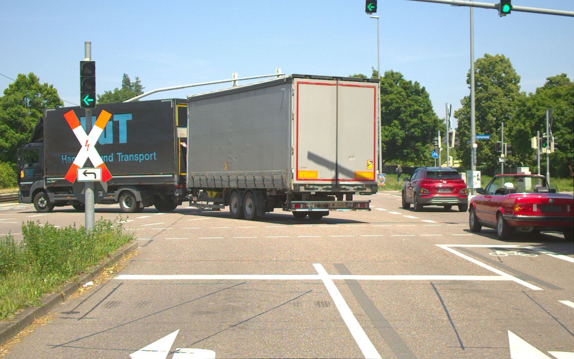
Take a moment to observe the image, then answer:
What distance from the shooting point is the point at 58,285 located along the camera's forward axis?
37.1 feet

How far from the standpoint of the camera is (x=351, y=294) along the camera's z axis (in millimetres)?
11965

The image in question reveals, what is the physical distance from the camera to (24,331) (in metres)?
8.97

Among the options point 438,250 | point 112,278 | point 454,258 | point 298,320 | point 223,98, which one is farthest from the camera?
point 223,98

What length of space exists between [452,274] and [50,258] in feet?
18.1

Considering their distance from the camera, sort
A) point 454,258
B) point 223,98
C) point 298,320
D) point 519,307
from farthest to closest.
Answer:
point 223,98
point 454,258
point 519,307
point 298,320

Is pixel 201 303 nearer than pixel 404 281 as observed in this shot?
Yes

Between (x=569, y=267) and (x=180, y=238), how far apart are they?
828 centimetres

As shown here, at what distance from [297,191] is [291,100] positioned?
257 centimetres

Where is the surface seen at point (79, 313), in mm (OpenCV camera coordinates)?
(-2097, 1387, 10443)

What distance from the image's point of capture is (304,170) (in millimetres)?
25474

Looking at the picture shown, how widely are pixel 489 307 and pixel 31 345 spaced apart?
5023 mm

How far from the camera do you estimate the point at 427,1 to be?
24500 mm

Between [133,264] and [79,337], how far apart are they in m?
6.10

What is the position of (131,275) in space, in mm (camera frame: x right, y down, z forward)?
(-2077, 1338, 13838)

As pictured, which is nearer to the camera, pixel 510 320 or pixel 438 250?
pixel 510 320

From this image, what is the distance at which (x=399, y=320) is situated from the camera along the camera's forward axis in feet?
33.2

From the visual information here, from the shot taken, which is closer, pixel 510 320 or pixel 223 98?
pixel 510 320

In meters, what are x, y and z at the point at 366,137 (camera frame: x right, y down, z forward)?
(2.09, -0.99, 26.27)

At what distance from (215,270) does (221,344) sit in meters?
5.80

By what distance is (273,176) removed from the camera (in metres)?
27.0

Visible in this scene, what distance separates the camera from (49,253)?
40.6 ft

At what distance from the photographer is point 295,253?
17.3m
